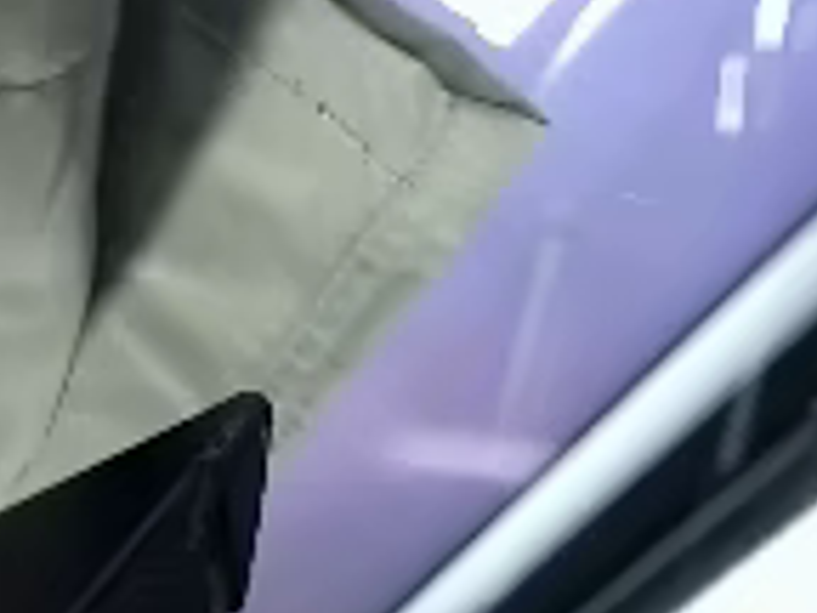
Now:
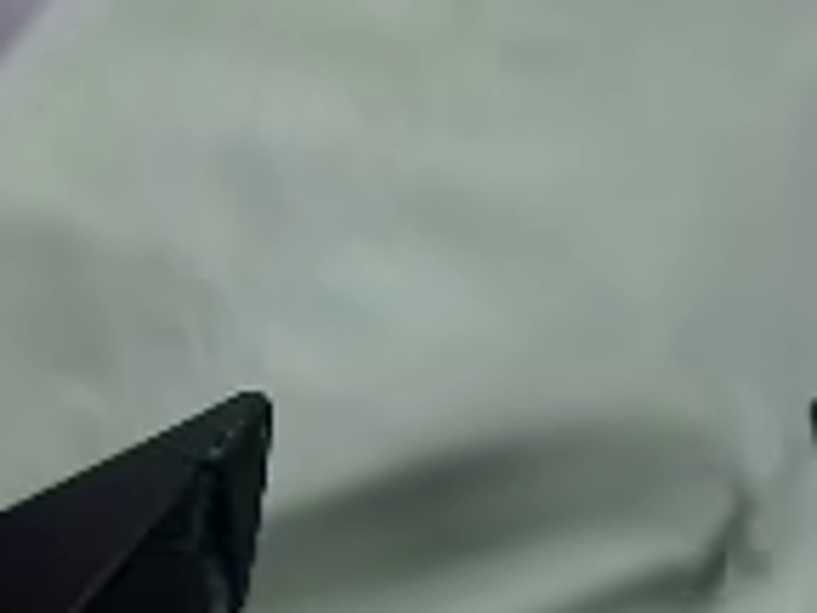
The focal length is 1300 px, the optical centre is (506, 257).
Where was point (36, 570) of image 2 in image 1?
on the gripper
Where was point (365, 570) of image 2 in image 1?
out of view
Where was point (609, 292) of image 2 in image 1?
out of view
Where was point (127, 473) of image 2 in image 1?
on the gripper
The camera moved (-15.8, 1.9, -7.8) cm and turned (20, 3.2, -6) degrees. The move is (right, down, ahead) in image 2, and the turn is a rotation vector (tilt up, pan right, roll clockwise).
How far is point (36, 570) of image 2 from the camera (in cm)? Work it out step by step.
In image 1: it moves with the camera, so can't triangulate
Estimated depth ≈ 11.3 cm
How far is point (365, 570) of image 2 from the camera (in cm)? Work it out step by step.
In image 1: out of view, so can't triangulate
Estimated depth ≈ 35.0 cm
